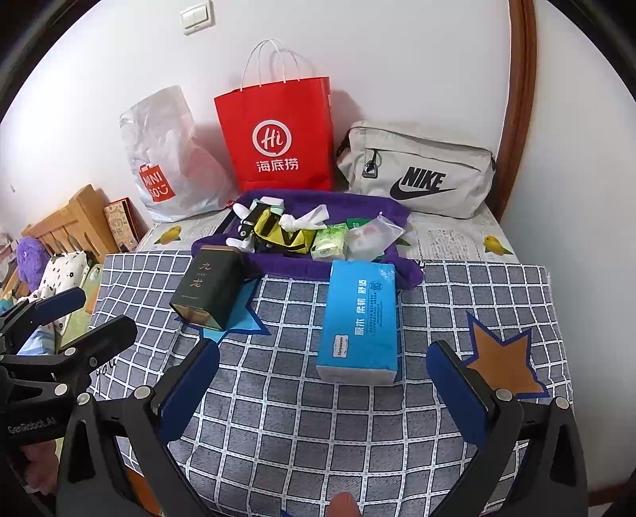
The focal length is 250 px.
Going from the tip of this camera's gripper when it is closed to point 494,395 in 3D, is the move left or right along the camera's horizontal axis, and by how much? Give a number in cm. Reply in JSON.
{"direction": "right", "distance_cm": 5.5}

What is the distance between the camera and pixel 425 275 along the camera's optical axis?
0.377m

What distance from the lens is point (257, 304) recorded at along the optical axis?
14.57 inches

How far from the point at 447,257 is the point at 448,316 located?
135 mm

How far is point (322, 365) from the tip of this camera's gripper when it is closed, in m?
0.135

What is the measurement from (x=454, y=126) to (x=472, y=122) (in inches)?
2.26

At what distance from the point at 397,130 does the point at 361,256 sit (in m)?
0.281

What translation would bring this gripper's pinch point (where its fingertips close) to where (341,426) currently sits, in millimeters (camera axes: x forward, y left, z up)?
(116, -21, -146)

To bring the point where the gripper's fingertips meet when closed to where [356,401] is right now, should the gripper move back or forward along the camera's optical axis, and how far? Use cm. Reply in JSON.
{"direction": "forward", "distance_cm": 13.4}

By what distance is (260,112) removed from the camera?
41.0 cm

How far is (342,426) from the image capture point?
0.804 ft

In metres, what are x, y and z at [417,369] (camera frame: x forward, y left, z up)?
(0.280, -0.122, -0.127)

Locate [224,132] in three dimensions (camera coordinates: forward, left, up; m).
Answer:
(0.446, 0.216, 0.304)

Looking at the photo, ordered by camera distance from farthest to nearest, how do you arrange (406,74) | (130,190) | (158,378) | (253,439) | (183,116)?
(130,190)
(406,74)
(183,116)
(158,378)
(253,439)

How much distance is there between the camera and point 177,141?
1.276 feet

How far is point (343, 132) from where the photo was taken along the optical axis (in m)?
0.548

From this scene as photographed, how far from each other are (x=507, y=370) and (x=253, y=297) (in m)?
0.408

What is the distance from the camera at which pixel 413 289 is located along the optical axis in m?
0.364

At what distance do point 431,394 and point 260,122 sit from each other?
553 mm

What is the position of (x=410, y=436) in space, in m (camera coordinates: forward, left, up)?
(0.221, -0.099, -0.190)

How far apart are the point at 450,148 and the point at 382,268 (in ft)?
1.108

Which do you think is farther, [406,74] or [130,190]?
[130,190]

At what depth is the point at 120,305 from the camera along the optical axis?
0.377 meters

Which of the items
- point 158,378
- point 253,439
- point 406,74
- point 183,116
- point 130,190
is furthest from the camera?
point 130,190

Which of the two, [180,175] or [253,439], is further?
[180,175]

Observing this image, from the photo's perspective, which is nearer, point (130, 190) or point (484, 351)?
point (484, 351)

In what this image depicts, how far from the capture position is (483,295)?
341 mm
